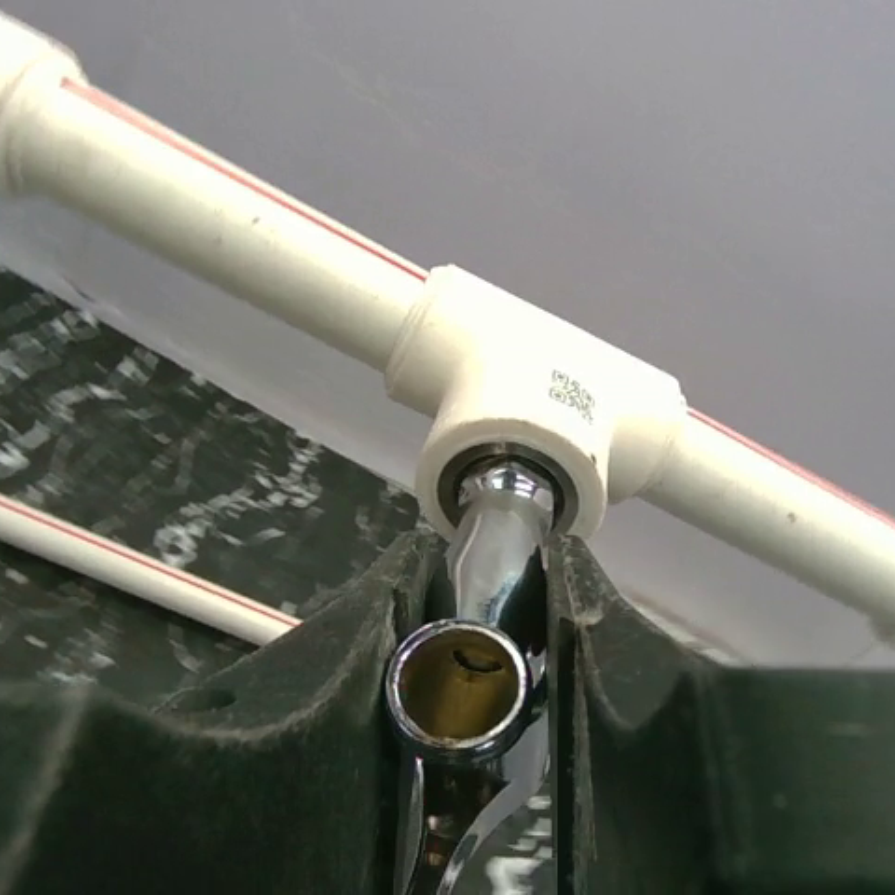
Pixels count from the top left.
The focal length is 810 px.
To grab the tee socket at (539,420), do I steer left or right?
A) right
B) left
A)
How far does the chrome faucet at (468,679) sit from the gripper fingertips?
A) 0.040 m
B) 0.004 m
C) 0.009 m
D) 0.018 m
A)
how far ahead along the gripper direction is the tee socket at (539,420)
A) 0.029 m
B) 0.080 m
C) 0.049 m
D) 0.018 m
D)
